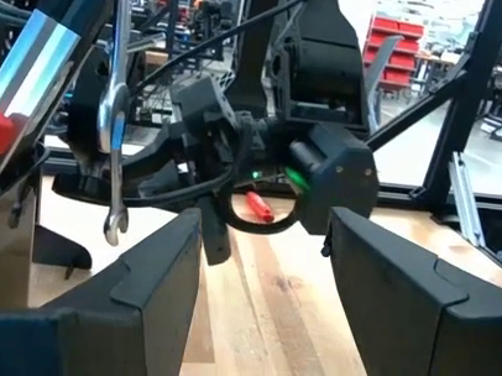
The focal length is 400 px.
How much do I need to move up or down, in my own frame, to center the gripper on the wrench at (111, 116)? Roughly is fine.
-> 2 centimeters up
In which direction and by how much should the end effector translate sideways to align with the wrench at (111, 116)?
(a) 6 centimeters right (b) 6 centimeters left
-> b
What's the depth of the wrench at (111, 116) in this frame?
(a) 15 centimeters (b) 10 centimeters
-> a
